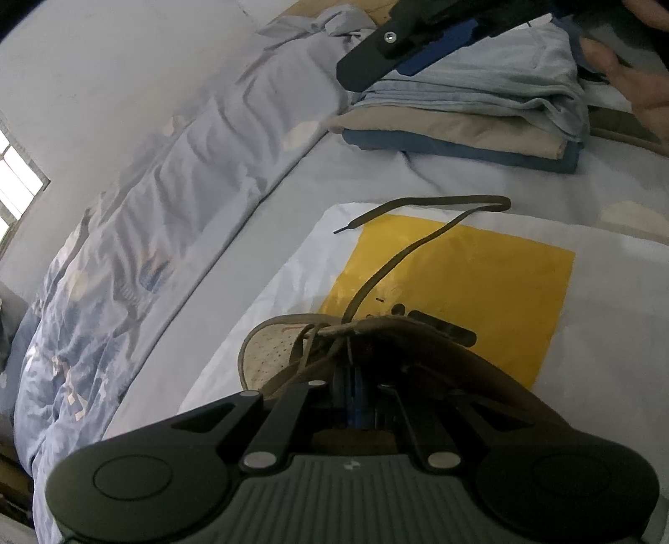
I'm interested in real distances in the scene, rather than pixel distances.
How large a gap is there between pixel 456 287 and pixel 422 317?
35mm

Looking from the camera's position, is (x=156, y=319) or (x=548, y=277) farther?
(x=156, y=319)

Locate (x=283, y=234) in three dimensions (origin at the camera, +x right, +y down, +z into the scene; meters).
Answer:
(-0.100, -0.087, 0.447)

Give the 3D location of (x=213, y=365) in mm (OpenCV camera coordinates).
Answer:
(-147, 77, 304)

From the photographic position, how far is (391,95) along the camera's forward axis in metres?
0.376

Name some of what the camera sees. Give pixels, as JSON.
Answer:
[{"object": "brown shoe", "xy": [422, 356]}]

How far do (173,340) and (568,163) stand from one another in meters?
0.576

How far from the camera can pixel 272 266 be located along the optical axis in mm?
406

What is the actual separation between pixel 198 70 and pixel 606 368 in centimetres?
154.9

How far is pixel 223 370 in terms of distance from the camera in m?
0.296

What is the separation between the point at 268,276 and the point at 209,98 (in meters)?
0.829

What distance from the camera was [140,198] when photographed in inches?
25.75

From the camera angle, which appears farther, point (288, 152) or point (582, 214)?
point (288, 152)

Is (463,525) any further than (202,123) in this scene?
No

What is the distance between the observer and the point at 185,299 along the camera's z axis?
49.2cm

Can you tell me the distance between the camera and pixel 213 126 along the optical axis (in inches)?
27.76

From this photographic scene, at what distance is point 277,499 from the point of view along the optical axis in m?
0.047

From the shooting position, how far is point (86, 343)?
0.532m
